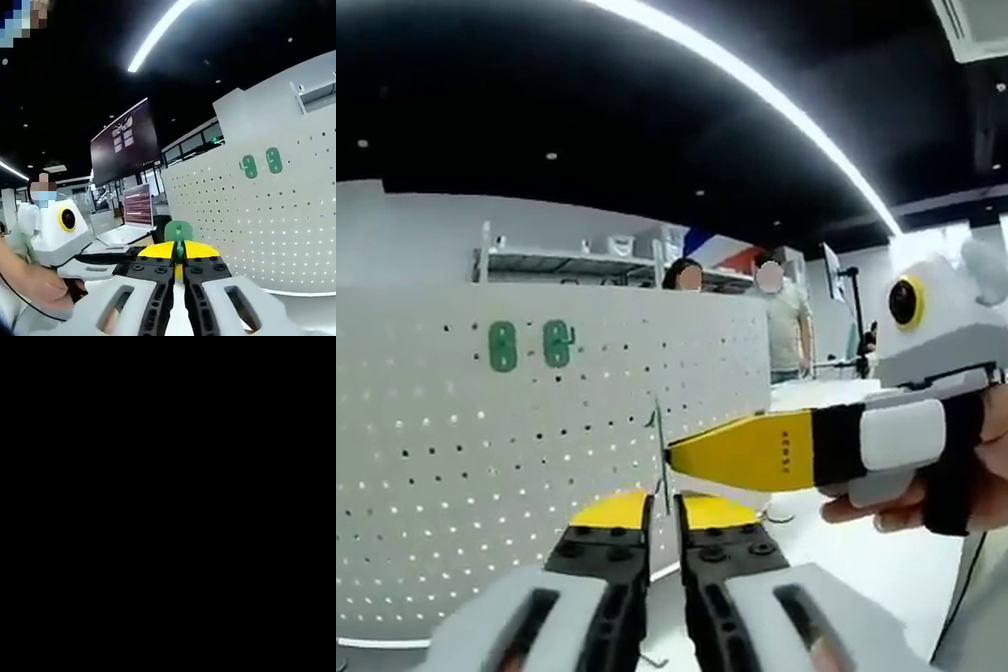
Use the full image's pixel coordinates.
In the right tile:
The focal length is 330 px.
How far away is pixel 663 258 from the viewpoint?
9.253 ft

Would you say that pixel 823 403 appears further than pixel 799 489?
Yes

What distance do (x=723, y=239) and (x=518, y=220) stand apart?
2.745m

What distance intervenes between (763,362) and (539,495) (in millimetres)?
379

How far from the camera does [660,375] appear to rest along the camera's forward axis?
36.5cm

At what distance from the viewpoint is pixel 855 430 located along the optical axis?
0.291 ft

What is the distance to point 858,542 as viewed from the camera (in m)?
0.341

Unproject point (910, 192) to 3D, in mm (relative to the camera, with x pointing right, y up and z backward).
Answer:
(3339, 1993, -3276)

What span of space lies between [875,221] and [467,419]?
5604 millimetres

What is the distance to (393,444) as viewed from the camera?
18.0cm

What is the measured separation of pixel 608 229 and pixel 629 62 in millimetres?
1867

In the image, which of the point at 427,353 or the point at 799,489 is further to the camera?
the point at 427,353

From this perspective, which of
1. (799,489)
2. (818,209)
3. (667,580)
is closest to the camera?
(799,489)

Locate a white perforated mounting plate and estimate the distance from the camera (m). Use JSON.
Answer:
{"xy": [471, 442], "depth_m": 0.228}

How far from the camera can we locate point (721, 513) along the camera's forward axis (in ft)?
0.291

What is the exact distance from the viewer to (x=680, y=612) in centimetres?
26.7

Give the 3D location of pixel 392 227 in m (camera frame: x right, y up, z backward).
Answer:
(-2.292, 0.909, -1.812)

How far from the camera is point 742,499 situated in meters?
0.457
